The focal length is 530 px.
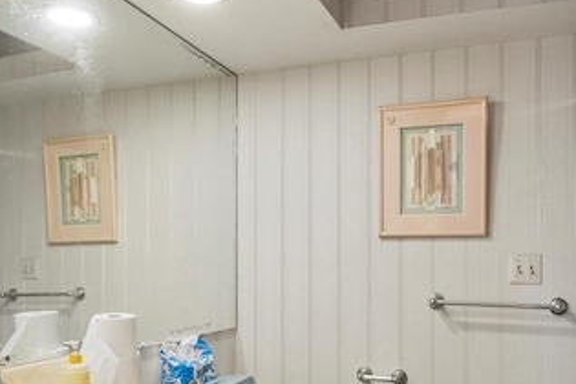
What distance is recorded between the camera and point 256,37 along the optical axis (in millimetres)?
2188

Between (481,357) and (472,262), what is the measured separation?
0.39 meters

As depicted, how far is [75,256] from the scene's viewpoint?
5.46 ft

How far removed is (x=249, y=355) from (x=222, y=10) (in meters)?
1.49

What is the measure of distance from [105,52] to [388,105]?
1149 millimetres

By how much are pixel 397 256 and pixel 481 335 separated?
1.56 ft

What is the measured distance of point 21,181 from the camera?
1.52 metres

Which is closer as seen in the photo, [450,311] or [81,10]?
[81,10]

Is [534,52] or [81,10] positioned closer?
[81,10]

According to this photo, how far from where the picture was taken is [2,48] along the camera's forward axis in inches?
58.7

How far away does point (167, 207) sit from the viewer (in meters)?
2.15

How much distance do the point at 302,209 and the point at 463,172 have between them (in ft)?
2.36

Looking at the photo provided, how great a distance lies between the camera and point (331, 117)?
7.97 feet

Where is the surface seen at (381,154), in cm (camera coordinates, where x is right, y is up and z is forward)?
(41, 15, 232)

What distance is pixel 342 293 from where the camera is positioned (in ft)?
7.61

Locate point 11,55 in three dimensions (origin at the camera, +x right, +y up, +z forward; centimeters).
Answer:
(-75, 36, 152)

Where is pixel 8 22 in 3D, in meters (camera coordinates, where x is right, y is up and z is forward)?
(-0.75, 0.44, 1.53)

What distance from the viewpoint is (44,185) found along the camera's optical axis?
5.27ft

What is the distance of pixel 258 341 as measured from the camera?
2.43 meters

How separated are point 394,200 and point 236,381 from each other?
1.02 m
